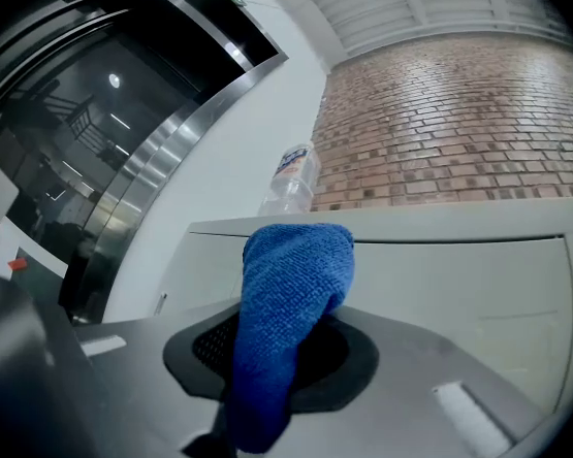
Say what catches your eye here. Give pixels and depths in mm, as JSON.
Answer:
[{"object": "blue cloth", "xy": [288, 289], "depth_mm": 67}]

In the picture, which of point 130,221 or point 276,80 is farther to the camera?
point 276,80

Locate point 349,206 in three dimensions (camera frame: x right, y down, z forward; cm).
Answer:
(27.1, -9.4, 64.5)

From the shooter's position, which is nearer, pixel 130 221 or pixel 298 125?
pixel 130 221

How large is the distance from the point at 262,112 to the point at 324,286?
0.836m

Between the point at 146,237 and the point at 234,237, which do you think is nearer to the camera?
the point at 234,237

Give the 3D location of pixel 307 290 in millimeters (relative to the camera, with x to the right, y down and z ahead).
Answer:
(9, 27, 66)

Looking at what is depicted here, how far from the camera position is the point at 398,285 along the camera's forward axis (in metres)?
0.090

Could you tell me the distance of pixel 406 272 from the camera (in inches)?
3.57

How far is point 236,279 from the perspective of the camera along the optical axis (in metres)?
0.176

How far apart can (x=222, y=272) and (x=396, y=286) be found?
194mm

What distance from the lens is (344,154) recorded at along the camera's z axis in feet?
2.651

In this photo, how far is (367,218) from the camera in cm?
12.6

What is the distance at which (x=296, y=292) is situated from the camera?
0.066 m

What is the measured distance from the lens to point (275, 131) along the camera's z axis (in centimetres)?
71.5

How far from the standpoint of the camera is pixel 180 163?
37.2cm

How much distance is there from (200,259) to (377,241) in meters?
0.264

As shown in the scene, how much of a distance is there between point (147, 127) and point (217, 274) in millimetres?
706
